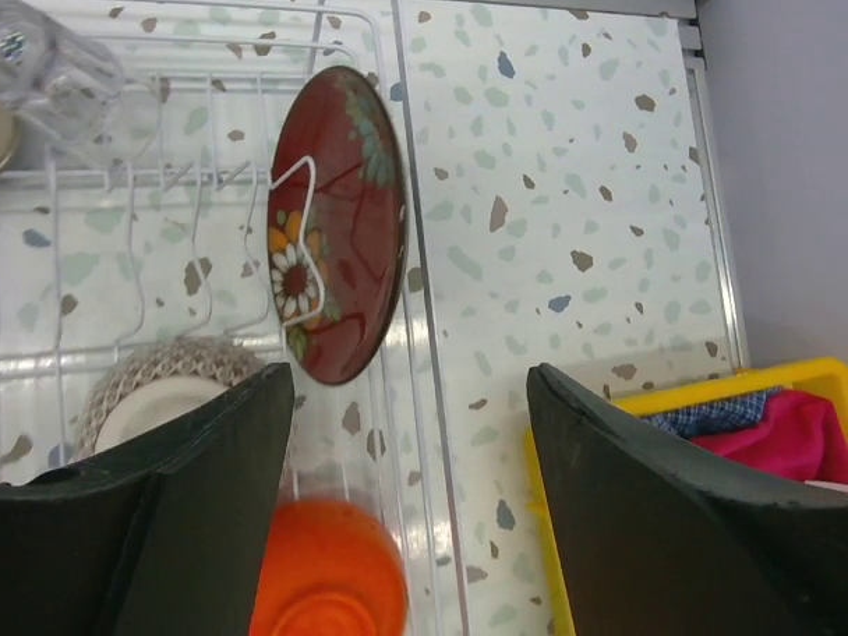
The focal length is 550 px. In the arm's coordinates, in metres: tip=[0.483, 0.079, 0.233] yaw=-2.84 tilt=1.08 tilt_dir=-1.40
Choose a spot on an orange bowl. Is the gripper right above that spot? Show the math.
Orange bowl: at (332, 579)
Where the gripper would land: (331, 396)
Offset right in the picture ~ -0.004 m
Offset up in the picture ~ -0.091 m
Picture right, in the arm's axes = (cos(yaw), sin(yaw)) = (cos(-2.84), sin(-2.84)) = (-0.955, -0.297)
Picture up, in the arm's axes = (-sin(yaw), cos(yaw)) = (0.297, -0.955)
Move = offset right * picture right + offset up * picture up = -0.004 * (-0.955, -0.297) + (-0.091) * (0.297, -0.955) = (-0.023, 0.088) m
Goal = tip + move = (0.483, 0.079) + (-0.023, 0.088) = (0.460, 0.167) m
Distance to move = sqrt((-0.023)**2 + 0.088**2) = 0.091 m
Lined up (within 0.02 m)? 0.091 >= 0.02, so no
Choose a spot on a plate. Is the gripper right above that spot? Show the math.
Plate: at (338, 123)
Where the gripper would land: (331, 396)
Offset right in the picture ~ -0.013 m
Offset up in the picture ~ 0.122 m
Picture right, in the arm's axes = (cos(yaw), sin(yaw)) = (cos(-2.84), sin(-2.84)) = (-0.955, -0.297)
Picture up, in the arm's axes = (-sin(yaw), cos(yaw)) = (0.297, -0.955)
Move = offset right * picture right + offset up * picture up = -0.013 * (-0.955, -0.297) + 0.122 * (0.297, -0.955) = (0.049, -0.113) m
Goal = tip + move = (0.483, 0.079) + (0.049, -0.113) = (0.532, -0.034) m
Distance to move = sqrt(0.049**2 + (-0.113)**2) = 0.123 m
Lined up (within 0.02 m)? 0.123 >= 0.02, so no
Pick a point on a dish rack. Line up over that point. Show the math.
Dish rack: at (89, 267)
Where the gripper would land: (331, 396)
Offset right in the picture ~ -0.148 m
Offset up in the picture ~ 0.074 m
Picture right, in the arm's axes = (cos(yaw), sin(yaw)) = (cos(-2.84), sin(-2.84)) = (-0.955, -0.297)
Picture up, in the arm's axes = (-sin(yaw), cos(yaw)) = (0.297, -0.955)
Move = offset right * picture right + offset up * picture up = -0.148 * (-0.955, -0.297) + 0.074 * (0.297, -0.955) = (0.163, -0.027) m
Goal = tip + move = (0.483, 0.079) + (0.163, -0.027) = (0.646, 0.052) m
Distance to move = sqrt(0.163**2 + (-0.027)**2) = 0.165 m
Lined up before the move (within 0.02 m)? 0.165 >= 0.02, so no
